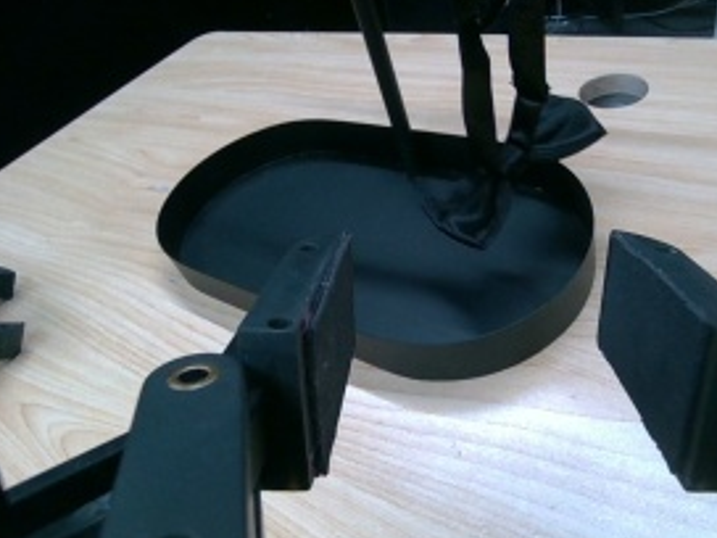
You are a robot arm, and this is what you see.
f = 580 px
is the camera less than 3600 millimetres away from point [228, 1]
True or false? True
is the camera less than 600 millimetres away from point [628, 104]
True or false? True
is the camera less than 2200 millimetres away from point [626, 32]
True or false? True
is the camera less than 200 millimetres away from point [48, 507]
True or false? True
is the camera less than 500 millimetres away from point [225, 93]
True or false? False
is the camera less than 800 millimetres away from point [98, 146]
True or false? True
